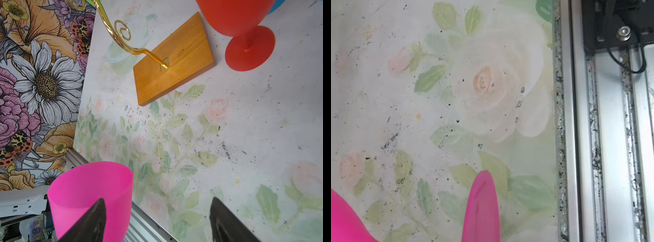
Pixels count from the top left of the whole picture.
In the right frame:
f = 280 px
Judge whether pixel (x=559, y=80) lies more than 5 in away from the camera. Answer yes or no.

Yes.

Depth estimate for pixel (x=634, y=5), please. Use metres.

Approximately 0.272 m.

